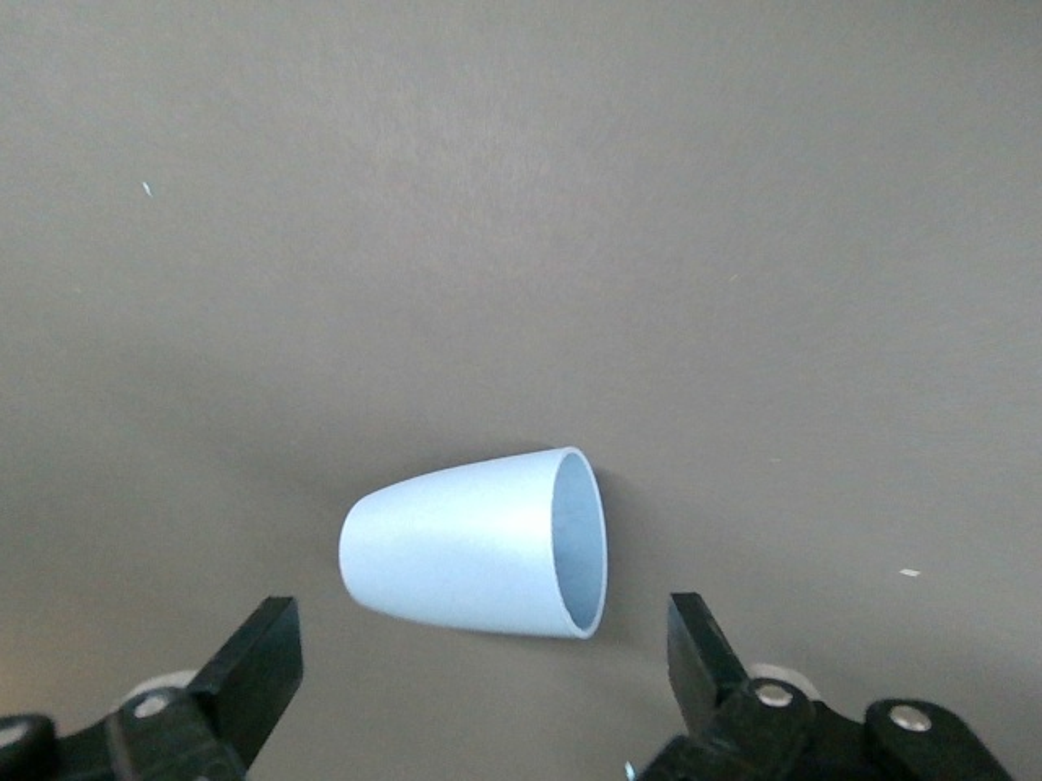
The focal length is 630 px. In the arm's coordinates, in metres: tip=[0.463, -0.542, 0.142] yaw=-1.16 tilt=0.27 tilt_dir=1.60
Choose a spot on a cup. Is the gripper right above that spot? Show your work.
Cup: at (490, 545)
Spot straight below the gripper: (546, 567)
Gap right in the image ≈ -0.022 m
Gap up in the image ≈ 0.006 m
Image right, in the arm's axes = (cos(yaw), sin(yaw)) = (cos(-1.16), sin(-1.16)) = (0.399, -0.917)
Image up, in the arm's axes = (-sin(yaw), cos(yaw)) = (0.917, 0.399)
Move = gap right × image right + gap up × image up = -0.022 × (0.399, -0.917) + 0.006 × (0.917, 0.399) = (-0.003, 0.023) m
Target = tip + move = (0.463, -0.542) + (-0.003, 0.023) = (0.460, -0.519) m
Distance to move = √((-0.003)² + 0.023²) = 0.023 m
Lined up (within 0.02 m)? 0.023 ≥ 0.02, so no
